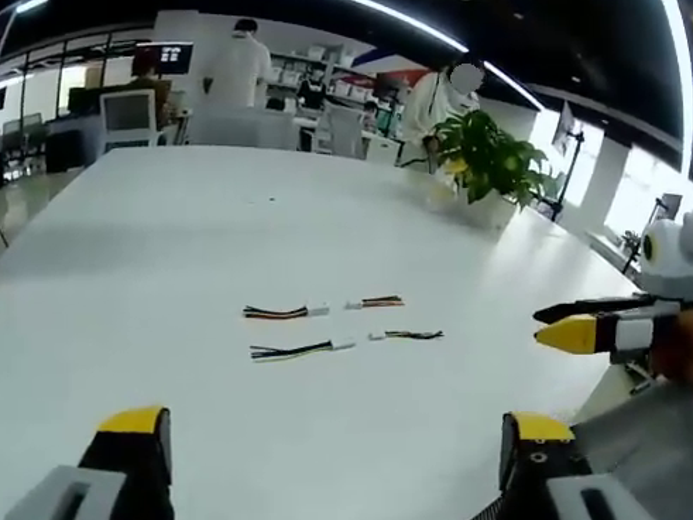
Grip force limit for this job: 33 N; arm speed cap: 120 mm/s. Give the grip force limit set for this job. 33 N
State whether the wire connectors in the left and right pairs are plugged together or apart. Apart
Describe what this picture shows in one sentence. A wide-angle view over a white table with four short bundles of wires with white connectors on it, black and yellow gripper tips at the edges, and people and a leafy plant in an office-like room behind.
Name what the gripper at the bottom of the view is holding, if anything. Nothing
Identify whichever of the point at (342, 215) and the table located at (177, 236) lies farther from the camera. the point at (342, 215)
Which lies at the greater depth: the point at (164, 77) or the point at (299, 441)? the point at (164, 77)
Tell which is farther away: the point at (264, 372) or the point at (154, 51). the point at (154, 51)
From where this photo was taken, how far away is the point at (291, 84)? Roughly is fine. 505 cm
